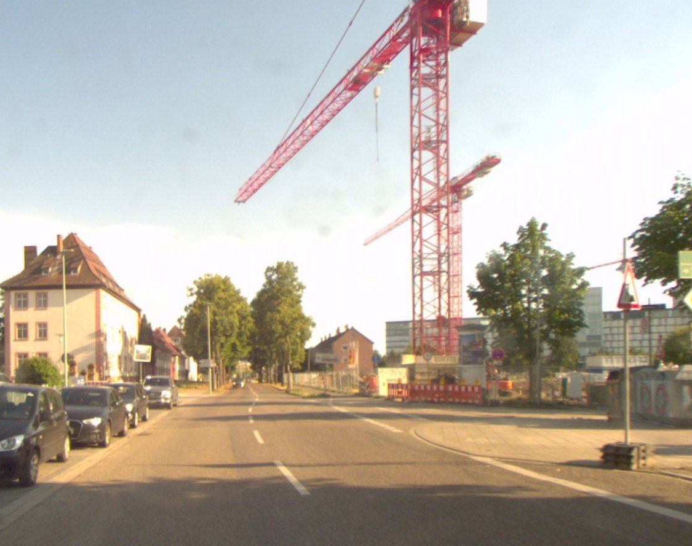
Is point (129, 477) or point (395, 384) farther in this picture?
point (395, 384)

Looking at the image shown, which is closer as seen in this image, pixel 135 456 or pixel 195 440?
pixel 135 456

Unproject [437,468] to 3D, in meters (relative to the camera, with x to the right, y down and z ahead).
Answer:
(1.49, 3.25, 9.61)

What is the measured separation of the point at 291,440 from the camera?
13540 millimetres

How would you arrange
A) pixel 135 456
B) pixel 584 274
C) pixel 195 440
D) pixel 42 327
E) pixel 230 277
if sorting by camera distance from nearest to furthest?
pixel 135 456
pixel 195 440
pixel 584 274
pixel 42 327
pixel 230 277

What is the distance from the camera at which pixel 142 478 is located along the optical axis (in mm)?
8460

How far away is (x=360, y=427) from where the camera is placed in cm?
1656

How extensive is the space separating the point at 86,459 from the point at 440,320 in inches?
1307

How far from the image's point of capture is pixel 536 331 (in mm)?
32929

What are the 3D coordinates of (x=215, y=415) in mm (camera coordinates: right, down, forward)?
(-5423, 5842, 22521)

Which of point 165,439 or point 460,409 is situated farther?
point 460,409

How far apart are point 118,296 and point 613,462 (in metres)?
63.6

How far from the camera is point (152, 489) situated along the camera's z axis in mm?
7632

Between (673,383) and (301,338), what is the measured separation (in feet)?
196

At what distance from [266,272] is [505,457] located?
6731cm

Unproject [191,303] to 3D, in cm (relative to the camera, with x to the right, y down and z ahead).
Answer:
(-1678, 290, 5972)

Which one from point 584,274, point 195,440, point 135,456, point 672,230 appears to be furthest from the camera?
point 584,274

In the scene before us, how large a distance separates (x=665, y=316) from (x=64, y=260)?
5581cm

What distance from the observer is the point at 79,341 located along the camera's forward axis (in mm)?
55669

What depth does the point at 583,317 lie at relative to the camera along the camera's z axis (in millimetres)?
32287

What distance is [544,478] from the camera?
29.3ft

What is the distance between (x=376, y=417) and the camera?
66.8 feet

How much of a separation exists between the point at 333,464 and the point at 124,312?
64616 millimetres
